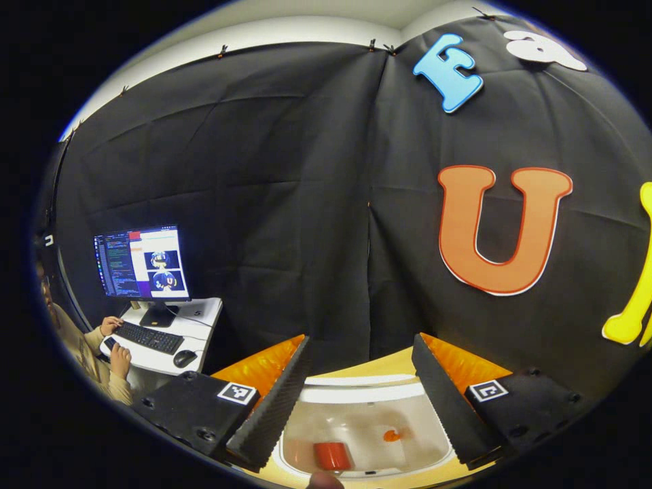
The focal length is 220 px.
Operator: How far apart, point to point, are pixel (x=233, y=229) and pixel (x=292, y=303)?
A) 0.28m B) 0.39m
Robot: B
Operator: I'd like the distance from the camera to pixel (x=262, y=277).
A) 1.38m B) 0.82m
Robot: B
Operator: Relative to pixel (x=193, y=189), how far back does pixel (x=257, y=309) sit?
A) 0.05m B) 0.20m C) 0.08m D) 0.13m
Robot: B
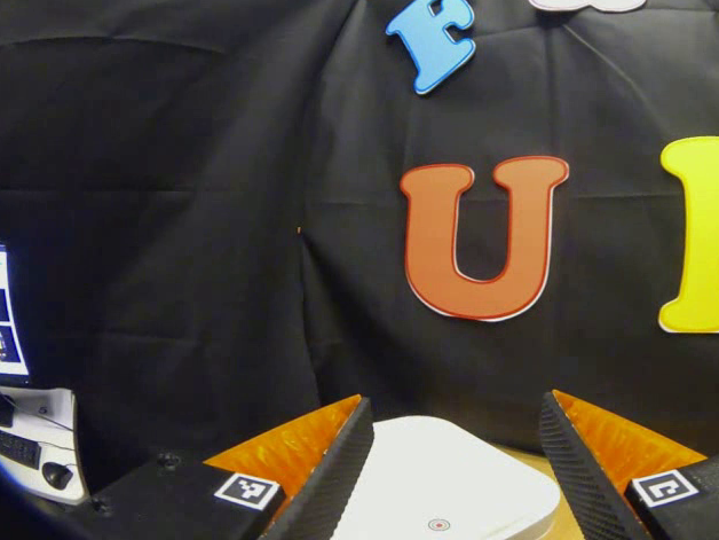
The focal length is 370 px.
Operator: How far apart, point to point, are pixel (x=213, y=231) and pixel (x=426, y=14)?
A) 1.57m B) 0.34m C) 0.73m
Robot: C
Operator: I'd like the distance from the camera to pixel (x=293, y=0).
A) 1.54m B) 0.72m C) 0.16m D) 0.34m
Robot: B
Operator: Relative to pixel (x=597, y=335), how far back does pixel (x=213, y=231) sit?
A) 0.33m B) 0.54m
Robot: A
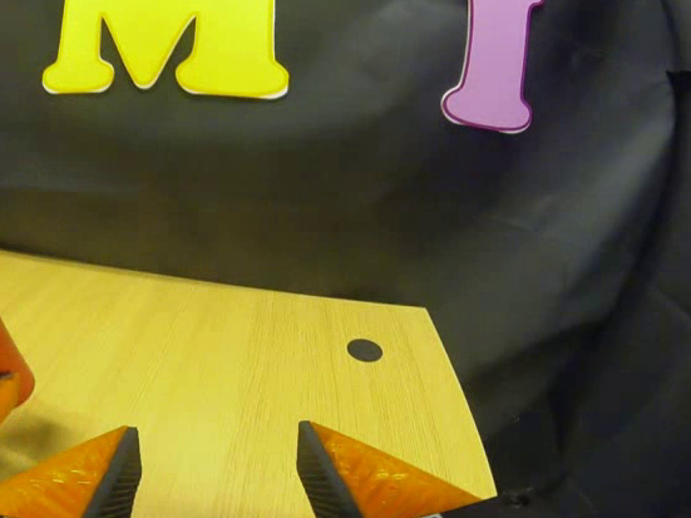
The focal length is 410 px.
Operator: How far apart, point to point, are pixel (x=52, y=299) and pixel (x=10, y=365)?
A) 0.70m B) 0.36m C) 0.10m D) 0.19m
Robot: B
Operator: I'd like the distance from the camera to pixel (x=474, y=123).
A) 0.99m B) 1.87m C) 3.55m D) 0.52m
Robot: D
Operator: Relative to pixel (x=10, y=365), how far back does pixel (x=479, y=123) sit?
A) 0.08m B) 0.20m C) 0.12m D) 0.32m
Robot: D
